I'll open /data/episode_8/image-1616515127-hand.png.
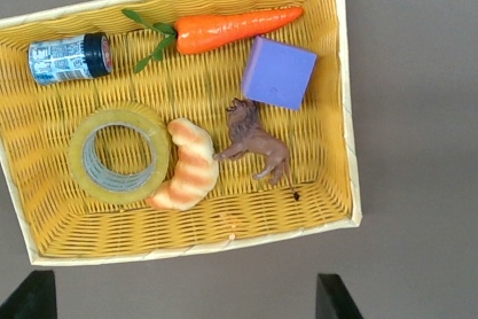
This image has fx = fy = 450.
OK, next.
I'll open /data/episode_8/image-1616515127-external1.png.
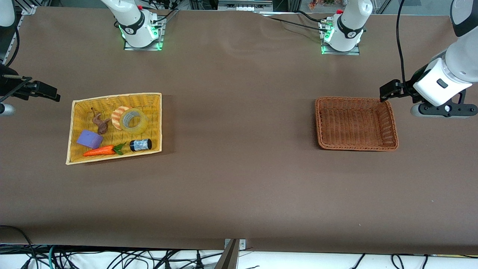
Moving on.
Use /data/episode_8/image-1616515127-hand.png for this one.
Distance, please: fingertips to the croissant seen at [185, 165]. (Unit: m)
Approx. 0.35 meters
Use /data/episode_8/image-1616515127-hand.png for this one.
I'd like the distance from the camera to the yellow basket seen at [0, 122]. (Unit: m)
Approx. 0.48 meters
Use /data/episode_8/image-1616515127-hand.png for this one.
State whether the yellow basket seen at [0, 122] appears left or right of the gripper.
Left
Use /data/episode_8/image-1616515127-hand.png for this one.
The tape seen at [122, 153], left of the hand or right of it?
Left
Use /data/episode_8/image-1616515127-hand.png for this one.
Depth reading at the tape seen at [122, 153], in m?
Approx. 0.55 meters
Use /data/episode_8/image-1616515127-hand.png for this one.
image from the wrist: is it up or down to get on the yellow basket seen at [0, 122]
Up
